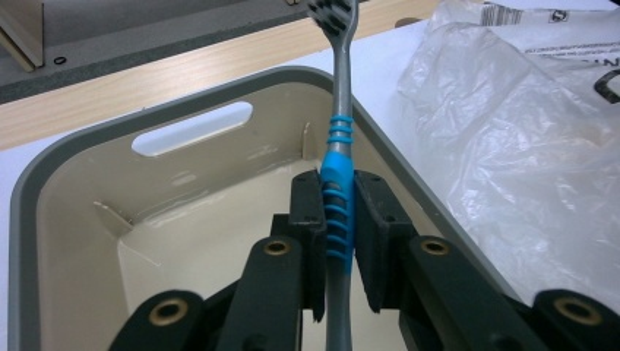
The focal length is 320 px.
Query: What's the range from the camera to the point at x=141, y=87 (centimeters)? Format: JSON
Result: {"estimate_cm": 36}
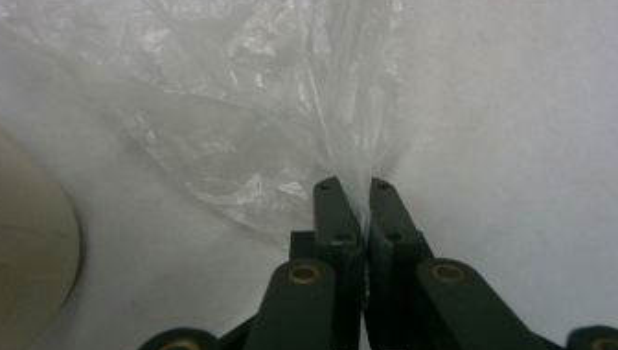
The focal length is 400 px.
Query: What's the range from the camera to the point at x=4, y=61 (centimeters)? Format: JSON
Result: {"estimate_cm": 13}
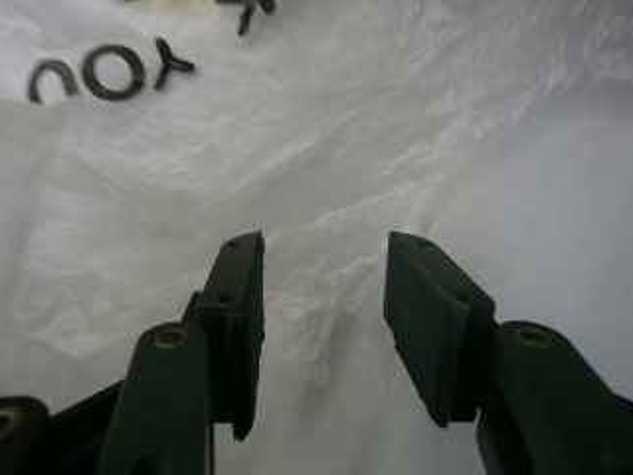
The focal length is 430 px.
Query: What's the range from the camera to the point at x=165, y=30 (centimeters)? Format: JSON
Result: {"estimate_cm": 21}
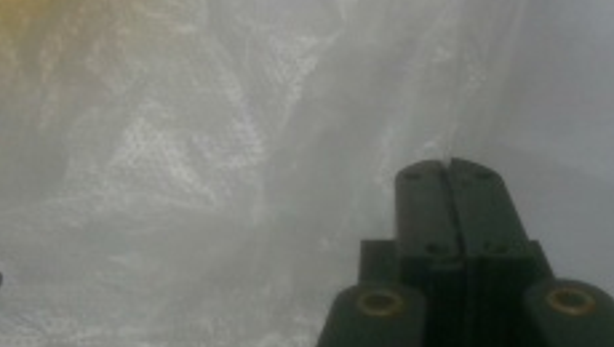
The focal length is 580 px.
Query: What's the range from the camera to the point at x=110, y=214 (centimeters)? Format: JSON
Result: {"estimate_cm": 16}
